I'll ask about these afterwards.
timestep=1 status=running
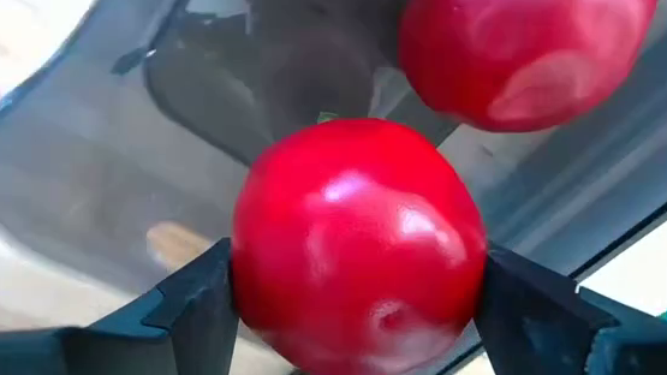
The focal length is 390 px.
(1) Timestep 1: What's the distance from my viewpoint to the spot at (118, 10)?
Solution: 0.138 metres.
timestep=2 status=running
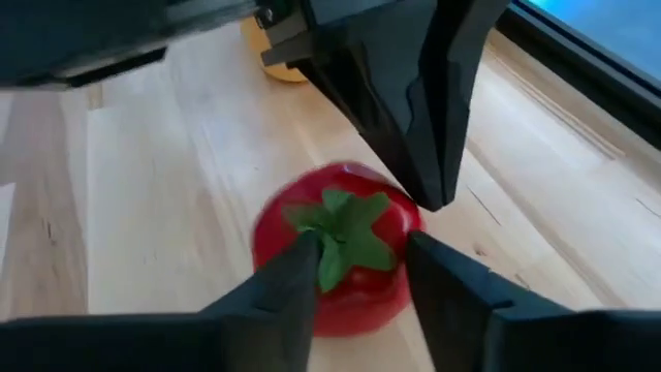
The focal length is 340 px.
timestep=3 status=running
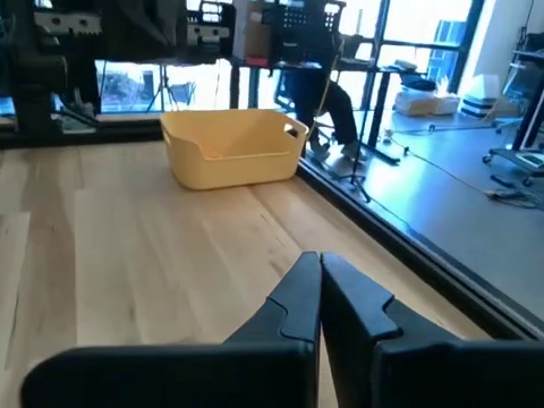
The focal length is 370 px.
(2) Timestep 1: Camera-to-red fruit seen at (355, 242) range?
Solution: 0.081 metres.
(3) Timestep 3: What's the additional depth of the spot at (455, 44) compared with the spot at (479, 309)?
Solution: 4.251 metres.
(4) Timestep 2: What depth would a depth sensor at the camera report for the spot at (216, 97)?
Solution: 0.245 metres.
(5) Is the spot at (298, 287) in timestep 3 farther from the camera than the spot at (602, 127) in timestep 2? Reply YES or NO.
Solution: NO.
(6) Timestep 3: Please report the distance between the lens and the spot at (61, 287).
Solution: 0.331 metres.
